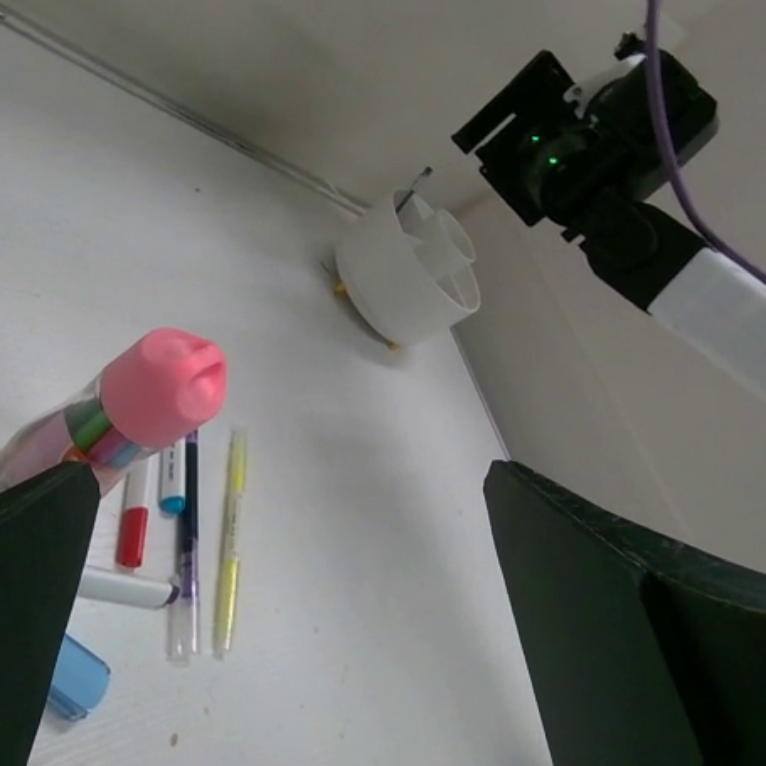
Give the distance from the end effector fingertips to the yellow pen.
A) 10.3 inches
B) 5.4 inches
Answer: A) 10.3 inches
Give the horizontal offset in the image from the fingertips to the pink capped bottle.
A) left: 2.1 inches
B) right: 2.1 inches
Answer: A) left: 2.1 inches
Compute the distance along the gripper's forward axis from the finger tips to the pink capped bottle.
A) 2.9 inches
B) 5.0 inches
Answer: A) 2.9 inches
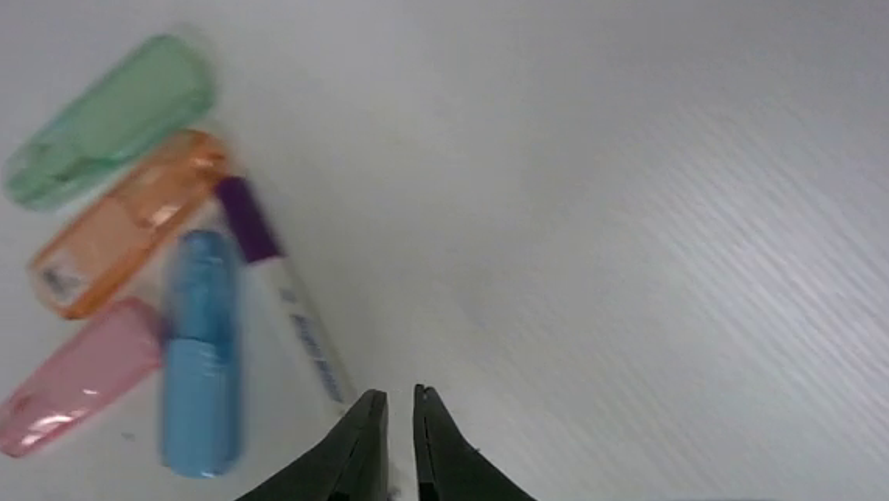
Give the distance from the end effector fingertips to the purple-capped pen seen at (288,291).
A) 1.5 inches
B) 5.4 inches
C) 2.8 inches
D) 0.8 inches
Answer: C) 2.8 inches
